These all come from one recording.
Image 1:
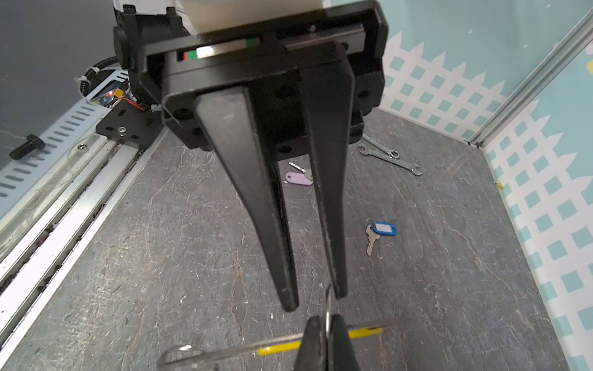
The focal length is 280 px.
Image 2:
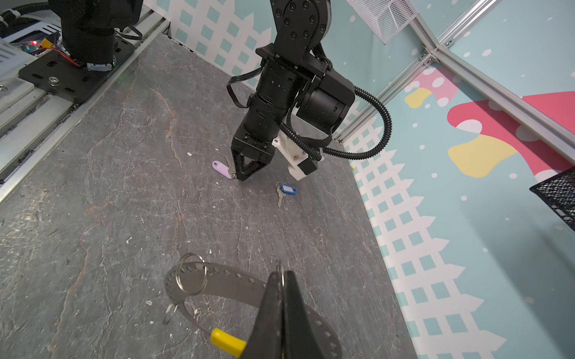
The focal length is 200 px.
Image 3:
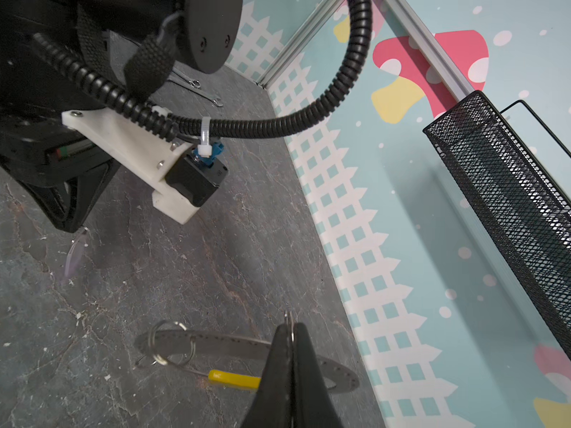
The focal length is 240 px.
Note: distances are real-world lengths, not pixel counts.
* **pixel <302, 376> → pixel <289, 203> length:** 54.8 centimetres
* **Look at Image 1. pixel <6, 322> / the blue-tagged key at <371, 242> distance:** 42.0 centimetres
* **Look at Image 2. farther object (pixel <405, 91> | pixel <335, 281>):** pixel <405, 91>
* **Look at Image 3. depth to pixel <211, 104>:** 55.5 centimetres
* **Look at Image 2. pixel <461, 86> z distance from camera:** 58.5 centimetres
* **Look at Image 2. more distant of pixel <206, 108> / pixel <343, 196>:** pixel <343, 196>
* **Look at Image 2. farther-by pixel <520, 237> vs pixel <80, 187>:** 15.5 centimetres
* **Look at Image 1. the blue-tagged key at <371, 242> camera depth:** 45.2 centimetres
